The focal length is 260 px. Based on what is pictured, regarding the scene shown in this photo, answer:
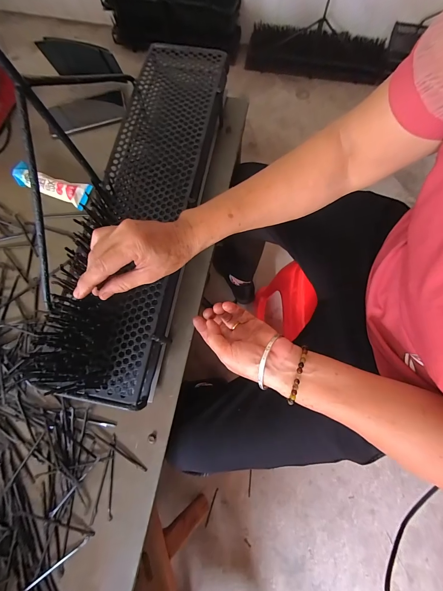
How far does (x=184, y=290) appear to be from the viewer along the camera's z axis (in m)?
0.431

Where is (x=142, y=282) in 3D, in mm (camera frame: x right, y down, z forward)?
(-89, -15, 298)

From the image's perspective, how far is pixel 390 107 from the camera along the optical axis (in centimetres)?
23.8

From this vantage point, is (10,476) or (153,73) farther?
(153,73)

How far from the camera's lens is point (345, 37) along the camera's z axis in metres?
1.217

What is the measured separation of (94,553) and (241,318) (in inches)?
15.18

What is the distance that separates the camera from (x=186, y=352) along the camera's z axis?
1.386ft

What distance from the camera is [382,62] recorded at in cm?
124.5

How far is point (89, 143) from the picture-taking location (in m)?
0.548

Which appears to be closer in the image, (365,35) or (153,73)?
(153,73)

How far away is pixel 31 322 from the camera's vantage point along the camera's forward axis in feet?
1.432

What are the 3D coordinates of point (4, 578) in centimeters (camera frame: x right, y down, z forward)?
(-29.0, 37.8, 35.3)

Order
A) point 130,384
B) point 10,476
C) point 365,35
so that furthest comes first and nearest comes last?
point 365,35 → point 10,476 → point 130,384

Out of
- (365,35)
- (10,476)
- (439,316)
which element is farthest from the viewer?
(365,35)

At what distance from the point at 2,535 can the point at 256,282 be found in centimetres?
88.4

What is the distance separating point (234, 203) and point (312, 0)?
160.3cm

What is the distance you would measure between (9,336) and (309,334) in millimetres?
500

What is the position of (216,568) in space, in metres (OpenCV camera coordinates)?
(-0.015, 0.823, 0.796)

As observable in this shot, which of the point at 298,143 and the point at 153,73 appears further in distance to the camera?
the point at 298,143

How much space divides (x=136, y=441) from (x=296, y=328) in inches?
13.64

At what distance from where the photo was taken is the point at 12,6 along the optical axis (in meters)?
1.521

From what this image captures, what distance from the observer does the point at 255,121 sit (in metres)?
1.236

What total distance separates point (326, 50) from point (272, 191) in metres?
1.459
